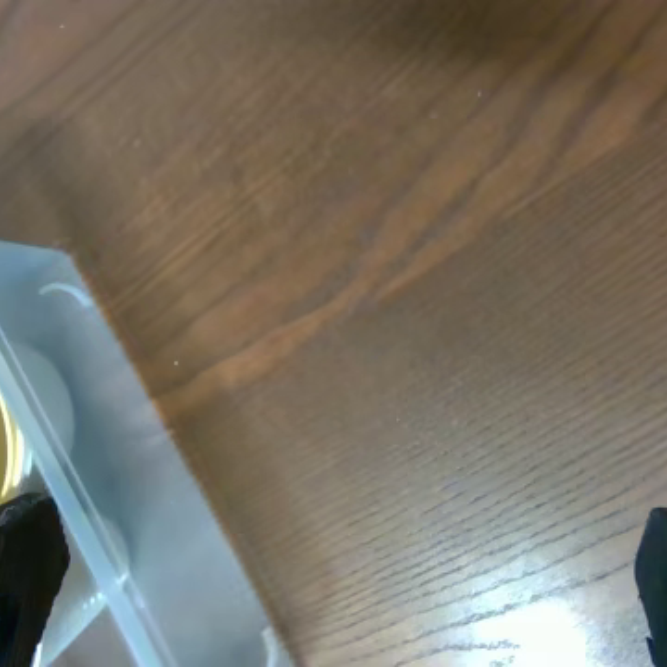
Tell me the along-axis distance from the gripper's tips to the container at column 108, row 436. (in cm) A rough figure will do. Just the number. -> 23
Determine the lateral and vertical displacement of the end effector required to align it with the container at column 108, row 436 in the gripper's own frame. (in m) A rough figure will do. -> left 0.14; down 0.14
